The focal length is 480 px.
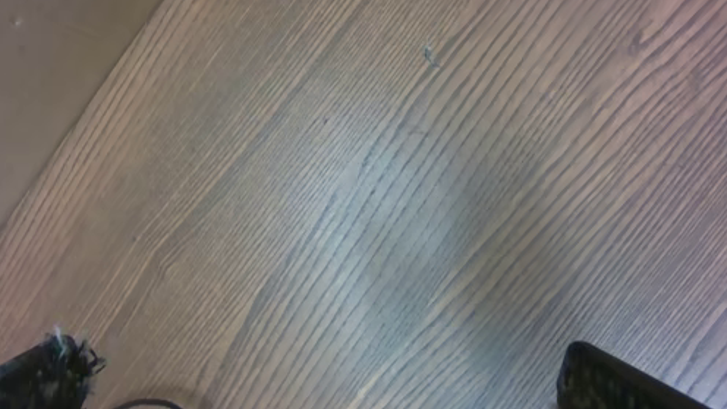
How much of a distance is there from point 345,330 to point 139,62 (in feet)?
1.06

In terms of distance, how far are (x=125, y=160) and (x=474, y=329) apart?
13.96 inches

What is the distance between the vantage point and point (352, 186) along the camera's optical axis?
0.41 m

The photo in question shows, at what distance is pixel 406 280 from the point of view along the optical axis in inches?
15.90

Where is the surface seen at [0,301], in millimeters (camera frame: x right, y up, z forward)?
(-368, -99, 456)

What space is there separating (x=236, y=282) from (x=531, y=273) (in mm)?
250

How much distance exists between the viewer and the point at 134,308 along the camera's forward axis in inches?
17.17

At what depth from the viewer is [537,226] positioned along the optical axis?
39.2cm

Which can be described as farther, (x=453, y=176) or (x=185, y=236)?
(x=185, y=236)

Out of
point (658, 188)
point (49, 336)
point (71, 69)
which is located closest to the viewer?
point (658, 188)

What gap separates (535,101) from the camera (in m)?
0.40

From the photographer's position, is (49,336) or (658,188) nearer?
(658,188)

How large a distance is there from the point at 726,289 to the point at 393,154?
0.27 metres

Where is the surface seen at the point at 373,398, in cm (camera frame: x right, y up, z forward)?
(0.7, -16.1, 40.3)

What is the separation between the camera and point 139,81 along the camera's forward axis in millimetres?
447

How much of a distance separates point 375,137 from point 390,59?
70 millimetres

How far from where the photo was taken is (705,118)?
38.0 cm

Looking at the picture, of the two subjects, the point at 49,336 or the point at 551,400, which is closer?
the point at 551,400

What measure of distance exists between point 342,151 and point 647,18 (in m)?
0.27

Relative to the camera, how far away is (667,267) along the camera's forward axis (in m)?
0.38

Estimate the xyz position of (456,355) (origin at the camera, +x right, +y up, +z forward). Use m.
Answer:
(0.075, -0.122, 0.396)

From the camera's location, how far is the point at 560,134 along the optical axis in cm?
39.3

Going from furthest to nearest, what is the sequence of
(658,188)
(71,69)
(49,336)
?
(49,336) > (71,69) > (658,188)
